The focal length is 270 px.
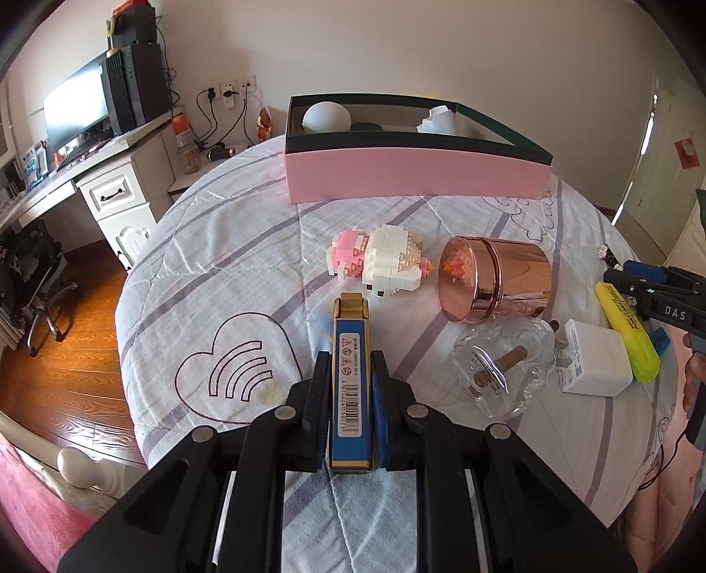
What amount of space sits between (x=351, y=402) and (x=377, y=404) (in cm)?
1.1

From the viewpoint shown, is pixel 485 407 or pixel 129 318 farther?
pixel 129 318

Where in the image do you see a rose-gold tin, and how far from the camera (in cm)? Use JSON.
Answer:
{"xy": [496, 278], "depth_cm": 11.1}

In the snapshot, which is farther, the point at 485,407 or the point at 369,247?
the point at 369,247

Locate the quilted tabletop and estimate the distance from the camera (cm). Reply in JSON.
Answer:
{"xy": [246, 264], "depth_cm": 16.4}

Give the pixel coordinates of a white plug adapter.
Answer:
[591, 358]

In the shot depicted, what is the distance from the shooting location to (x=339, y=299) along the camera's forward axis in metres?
0.129

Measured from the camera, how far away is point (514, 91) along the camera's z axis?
1.032 m

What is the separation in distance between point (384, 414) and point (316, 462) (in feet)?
0.084

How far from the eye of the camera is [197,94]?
879 mm

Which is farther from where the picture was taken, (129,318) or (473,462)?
(129,318)

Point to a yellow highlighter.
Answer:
(626,330)

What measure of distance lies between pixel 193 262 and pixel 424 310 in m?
0.152

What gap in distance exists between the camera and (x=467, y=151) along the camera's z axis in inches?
7.94

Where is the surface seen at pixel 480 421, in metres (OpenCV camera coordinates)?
(0.059, 0.058, 0.099)

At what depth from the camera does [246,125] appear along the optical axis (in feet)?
3.496

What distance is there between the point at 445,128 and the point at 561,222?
183mm

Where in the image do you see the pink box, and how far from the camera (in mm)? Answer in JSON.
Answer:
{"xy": [414, 177], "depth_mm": 215}

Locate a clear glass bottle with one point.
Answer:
(503, 366)

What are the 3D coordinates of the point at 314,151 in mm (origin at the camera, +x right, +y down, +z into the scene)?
(-25, -106, 187)

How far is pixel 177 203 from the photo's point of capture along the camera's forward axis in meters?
0.232

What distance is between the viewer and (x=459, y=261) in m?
0.125

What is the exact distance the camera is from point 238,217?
199 millimetres
